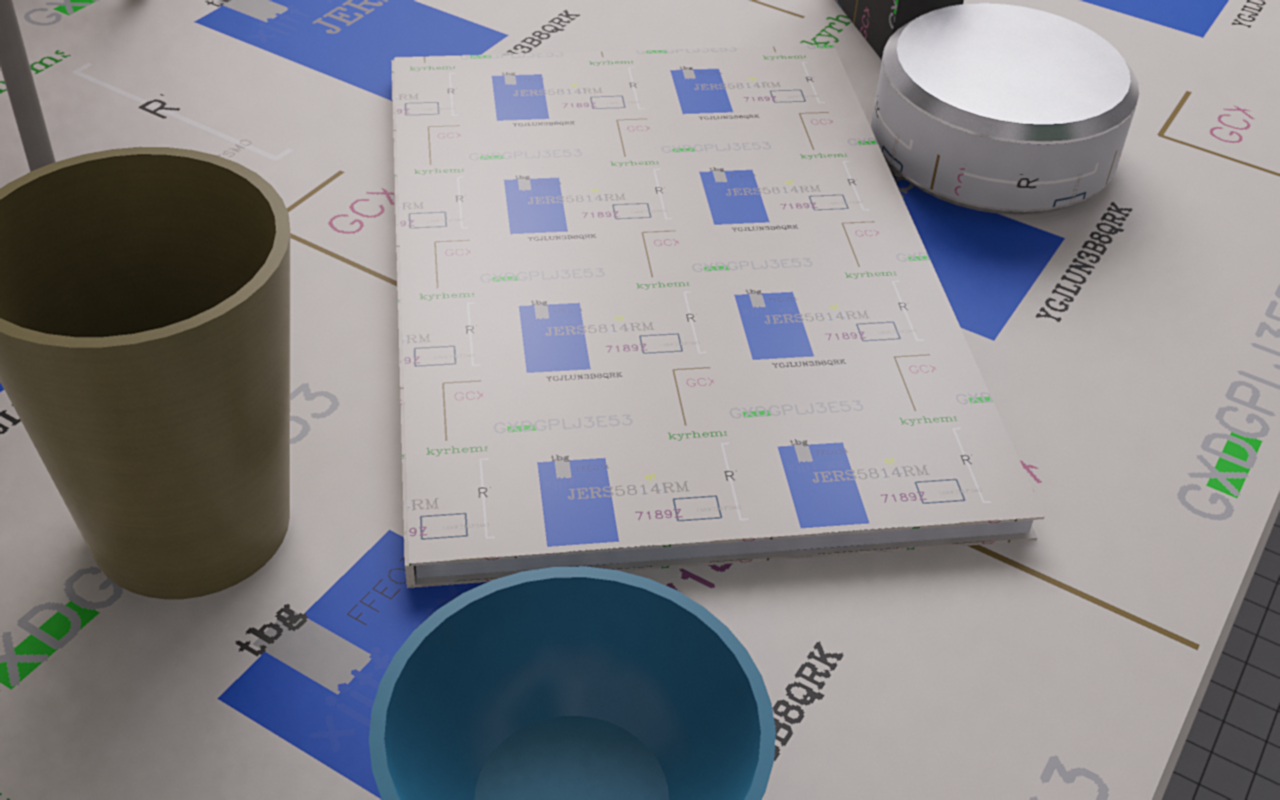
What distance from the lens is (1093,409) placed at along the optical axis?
0.420 m

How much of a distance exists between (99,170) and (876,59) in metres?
0.316

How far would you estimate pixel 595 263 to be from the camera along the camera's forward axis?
0.444 m

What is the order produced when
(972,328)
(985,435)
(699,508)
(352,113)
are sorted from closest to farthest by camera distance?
(699,508), (985,435), (972,328), (352,113)

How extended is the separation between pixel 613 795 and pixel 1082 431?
17.8 cm

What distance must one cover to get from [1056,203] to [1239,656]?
48.41 inches

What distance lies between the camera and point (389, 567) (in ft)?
1.202

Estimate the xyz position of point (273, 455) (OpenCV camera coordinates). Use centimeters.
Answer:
(-8.5, 1.3, 34.3)

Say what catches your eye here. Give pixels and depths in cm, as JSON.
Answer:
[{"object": "can", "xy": [1003, 108], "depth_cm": 47.0}]

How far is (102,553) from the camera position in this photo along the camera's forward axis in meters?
0.348

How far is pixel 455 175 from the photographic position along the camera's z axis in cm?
47.4

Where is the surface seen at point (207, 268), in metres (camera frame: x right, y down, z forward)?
(-0.103, -0.031, 0.352)

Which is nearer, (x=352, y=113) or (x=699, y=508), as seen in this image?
(x=699, y=508)

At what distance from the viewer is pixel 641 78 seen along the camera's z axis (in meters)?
0.522

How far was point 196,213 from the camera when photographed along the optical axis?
34.4 cm

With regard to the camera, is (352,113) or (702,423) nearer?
(702,423)

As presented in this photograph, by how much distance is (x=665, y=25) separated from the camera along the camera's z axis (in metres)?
0.569

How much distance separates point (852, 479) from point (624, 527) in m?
0.062
